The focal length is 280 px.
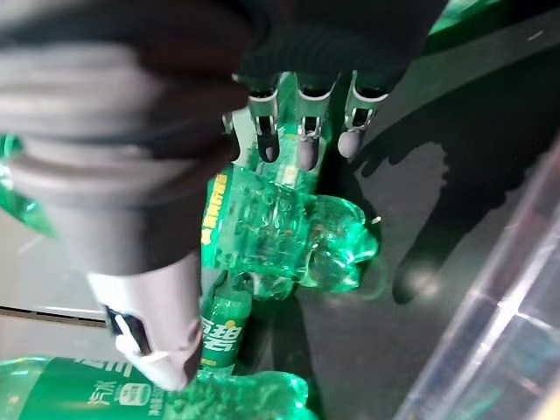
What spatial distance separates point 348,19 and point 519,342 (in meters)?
0.127

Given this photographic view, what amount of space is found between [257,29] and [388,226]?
144 mm

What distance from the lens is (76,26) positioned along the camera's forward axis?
0.037 metres

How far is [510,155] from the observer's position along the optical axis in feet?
0.384

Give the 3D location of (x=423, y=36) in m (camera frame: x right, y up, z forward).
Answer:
(0.041, 0.049, 0.073)

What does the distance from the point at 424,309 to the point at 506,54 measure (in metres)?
0.126

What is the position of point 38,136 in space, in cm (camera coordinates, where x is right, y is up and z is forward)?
(-3.9, 1.5, 4.7)

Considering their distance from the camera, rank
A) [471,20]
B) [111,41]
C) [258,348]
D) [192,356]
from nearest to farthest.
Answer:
[111,41] → [192,356] → [471,20] → [258,348]

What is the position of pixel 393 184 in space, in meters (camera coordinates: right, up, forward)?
(0.080, 0.025, 0.174)

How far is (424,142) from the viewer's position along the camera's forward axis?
0.159 meters

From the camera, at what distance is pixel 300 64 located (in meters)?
0.076

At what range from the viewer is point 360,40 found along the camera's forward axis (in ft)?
0.219

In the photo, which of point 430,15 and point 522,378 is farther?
point 522,378

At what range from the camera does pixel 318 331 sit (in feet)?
0.719

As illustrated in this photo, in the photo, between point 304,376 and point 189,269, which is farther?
point 304,376

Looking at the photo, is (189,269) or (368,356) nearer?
(189,269)

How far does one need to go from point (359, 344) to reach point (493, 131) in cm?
13.4

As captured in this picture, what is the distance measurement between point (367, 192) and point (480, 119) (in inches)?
3.02

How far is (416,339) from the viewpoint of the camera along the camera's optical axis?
0.454 feet

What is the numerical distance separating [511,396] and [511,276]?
0.045 meters

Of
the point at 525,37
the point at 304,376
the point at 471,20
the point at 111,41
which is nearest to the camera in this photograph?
the point at 111,41

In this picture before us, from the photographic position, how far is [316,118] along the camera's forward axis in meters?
0.147

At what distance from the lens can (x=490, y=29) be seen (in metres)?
0.136
